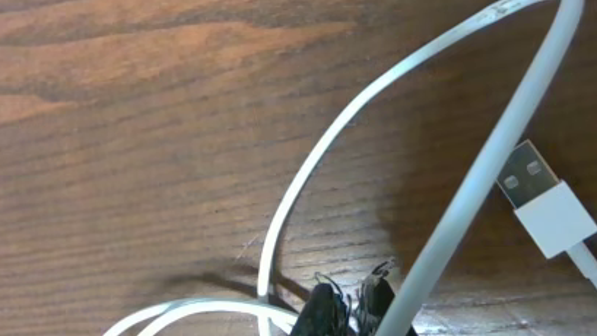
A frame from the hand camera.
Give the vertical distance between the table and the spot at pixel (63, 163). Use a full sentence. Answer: Measured up from the table, the spot at pixel (63, 163) is at 0.0 inches.
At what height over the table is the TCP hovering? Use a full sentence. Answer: To bring its tips level with the table, the hand must descend 1.3 inches.
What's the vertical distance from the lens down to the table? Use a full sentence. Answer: The lens's height over the table is 4.8 inches.
